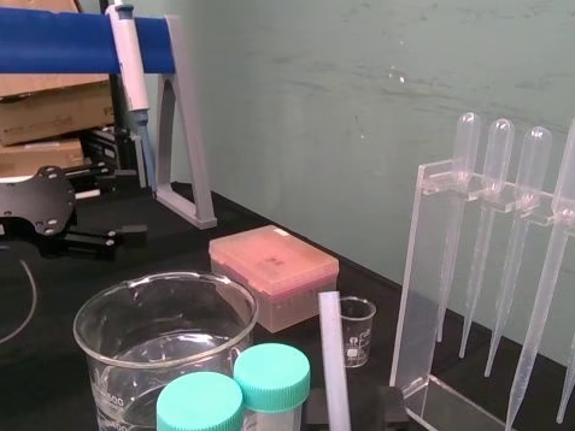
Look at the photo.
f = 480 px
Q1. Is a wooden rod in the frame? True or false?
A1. False

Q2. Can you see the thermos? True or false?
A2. False

